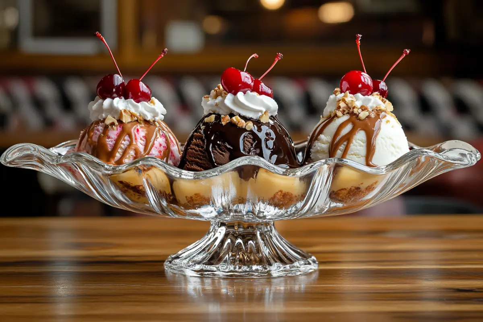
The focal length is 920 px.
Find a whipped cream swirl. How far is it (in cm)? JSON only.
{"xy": [127, 104], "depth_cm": 58.8}
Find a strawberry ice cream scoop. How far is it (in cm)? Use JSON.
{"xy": [129, 141], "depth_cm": 58.1}
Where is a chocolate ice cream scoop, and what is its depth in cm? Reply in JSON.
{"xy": [237, 142], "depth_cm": 55.5}
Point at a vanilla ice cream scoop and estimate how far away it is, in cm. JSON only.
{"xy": [358, 131], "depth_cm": 57.5}
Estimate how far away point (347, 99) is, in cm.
58.6
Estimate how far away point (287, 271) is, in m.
0.53
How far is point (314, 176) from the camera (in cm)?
50.8
